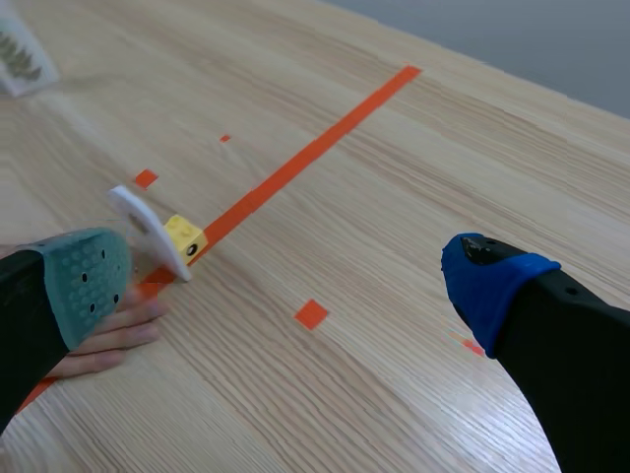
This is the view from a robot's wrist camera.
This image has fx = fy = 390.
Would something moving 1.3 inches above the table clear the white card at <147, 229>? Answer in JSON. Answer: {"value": false}
